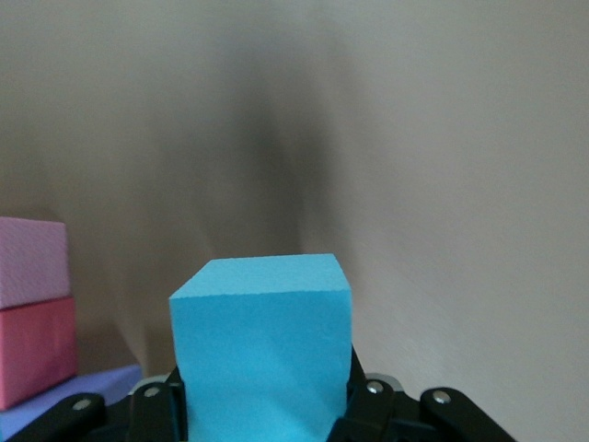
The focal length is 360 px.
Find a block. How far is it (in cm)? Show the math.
Pixel: (262, 324)
Edges: (175, 352), (351, 347)
Span in the image = sqrt((351 - 175)**2 + (352 - 347)**2) = 176 px
True span ~ 5.8 cm
Depth = focal length * true span / span in the image = 360 * 5.8 / 176 = 11.9 cm
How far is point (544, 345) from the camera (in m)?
0.237
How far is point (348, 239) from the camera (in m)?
0.257
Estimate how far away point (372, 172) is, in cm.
25.9
